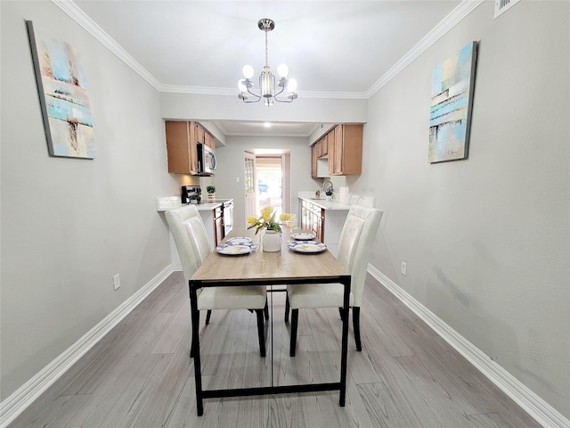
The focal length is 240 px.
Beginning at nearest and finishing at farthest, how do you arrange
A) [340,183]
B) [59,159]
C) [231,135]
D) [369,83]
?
[59,159]
[369,83]
[340,183]
[231,135]

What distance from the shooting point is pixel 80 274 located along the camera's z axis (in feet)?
5.57

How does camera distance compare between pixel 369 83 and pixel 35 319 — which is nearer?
pixel 35 319

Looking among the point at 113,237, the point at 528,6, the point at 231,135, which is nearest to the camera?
the point at 528,6

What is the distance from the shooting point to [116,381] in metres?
1.45

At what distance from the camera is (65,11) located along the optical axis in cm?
159

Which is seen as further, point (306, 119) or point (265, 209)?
point (306, 119)

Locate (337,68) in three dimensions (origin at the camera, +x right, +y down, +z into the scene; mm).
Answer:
(562, -1546, 2510)

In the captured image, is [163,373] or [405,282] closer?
[163,373]

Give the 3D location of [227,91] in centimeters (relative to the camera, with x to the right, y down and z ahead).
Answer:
(-73, -156, 302)

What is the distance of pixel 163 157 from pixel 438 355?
3498 mm

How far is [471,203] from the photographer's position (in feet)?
5.25

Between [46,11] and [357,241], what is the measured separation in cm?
246

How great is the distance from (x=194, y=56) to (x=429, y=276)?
297cm

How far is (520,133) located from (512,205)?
0.39m

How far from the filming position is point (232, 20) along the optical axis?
177 cm

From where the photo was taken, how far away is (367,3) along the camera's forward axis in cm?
162

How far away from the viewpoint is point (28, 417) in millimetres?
1221

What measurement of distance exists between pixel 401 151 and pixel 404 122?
0.28 metres

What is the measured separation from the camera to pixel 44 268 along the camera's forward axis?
4.65ft

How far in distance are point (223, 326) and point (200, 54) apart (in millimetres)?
2494

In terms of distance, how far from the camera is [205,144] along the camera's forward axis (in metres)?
3.89

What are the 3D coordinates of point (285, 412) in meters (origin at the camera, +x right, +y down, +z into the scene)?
(0.00, 1.05, 1.25)
